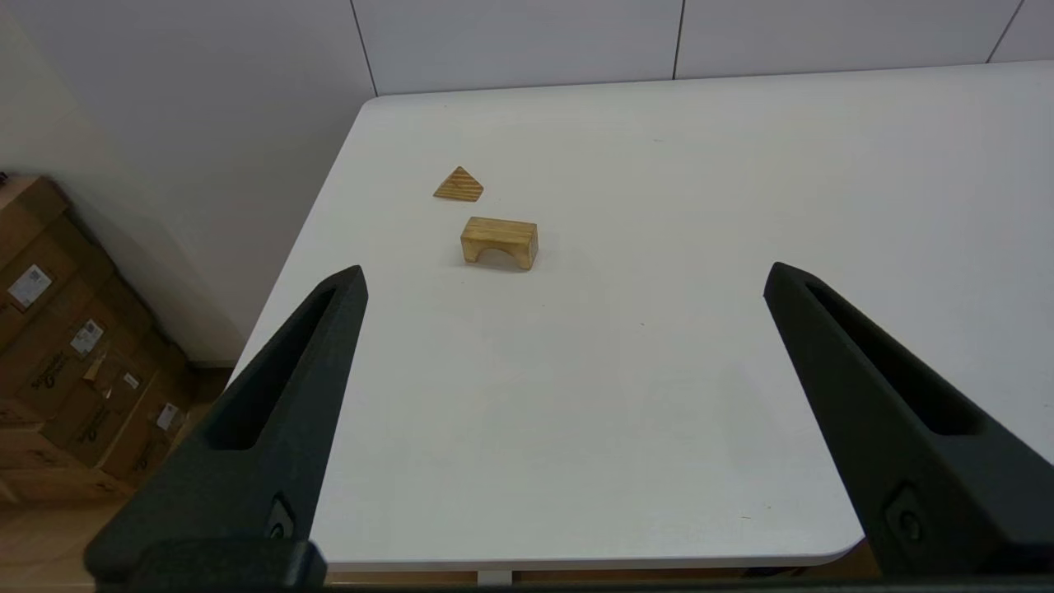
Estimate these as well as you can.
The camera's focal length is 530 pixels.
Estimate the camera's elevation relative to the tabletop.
31.8 cm
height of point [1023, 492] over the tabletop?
25.0 cm
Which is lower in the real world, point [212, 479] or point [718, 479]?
point [718, 479]
